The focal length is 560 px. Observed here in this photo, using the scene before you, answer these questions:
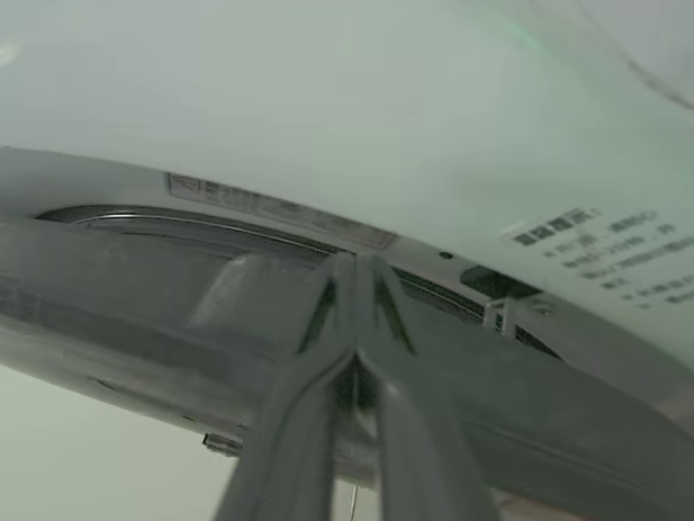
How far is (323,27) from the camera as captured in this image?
89 mm

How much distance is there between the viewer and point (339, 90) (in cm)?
10.1

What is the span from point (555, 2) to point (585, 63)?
0.037 ft

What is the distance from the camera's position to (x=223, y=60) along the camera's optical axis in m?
0.102

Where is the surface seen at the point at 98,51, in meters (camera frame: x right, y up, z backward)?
(-0.050, 0.042, -0.109)

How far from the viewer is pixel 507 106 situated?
9.7 cm

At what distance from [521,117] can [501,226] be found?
0.115 ft

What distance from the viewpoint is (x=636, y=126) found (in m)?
0.097

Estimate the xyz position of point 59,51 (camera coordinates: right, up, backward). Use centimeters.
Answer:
(-6.0, 4.3, -11.2)

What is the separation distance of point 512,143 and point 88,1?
0.269ft

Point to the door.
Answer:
[102, 292]

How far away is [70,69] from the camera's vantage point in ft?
0.384

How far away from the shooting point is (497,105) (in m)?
0.097

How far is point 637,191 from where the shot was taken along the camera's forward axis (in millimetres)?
111
